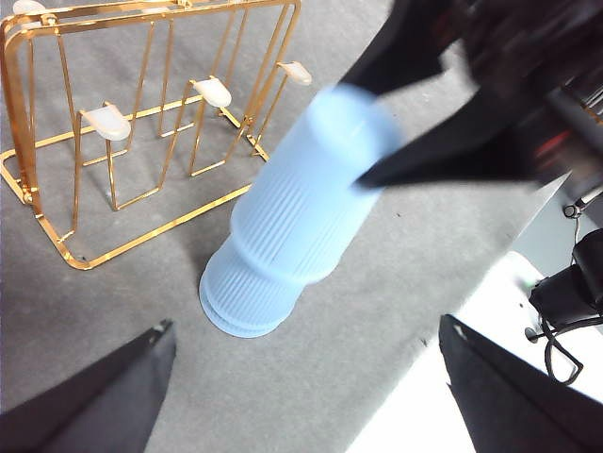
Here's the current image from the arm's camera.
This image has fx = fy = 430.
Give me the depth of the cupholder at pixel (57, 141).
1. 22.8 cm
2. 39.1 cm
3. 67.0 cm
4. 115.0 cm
2
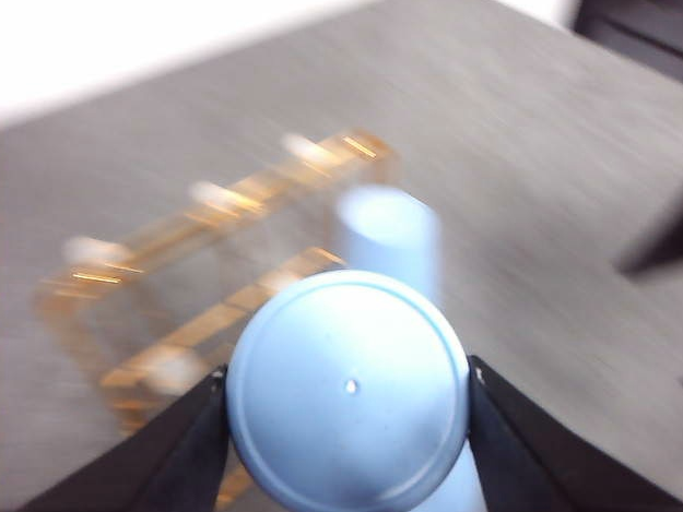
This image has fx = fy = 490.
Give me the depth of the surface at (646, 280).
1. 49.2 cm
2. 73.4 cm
1
